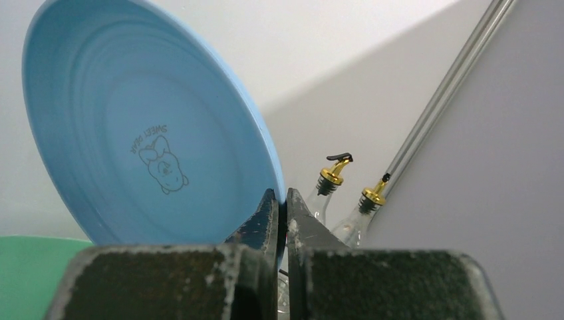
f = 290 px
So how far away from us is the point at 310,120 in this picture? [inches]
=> Approximately 21.9 in.
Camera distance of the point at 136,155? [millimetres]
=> Approximately 193 mm.
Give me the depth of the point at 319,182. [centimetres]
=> Approximately 41.6 cm.
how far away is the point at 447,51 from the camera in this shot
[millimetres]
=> Approximately 636 mm.
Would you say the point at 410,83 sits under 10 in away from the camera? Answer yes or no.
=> No.
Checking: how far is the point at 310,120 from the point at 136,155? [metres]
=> Approximately 0.402 m.
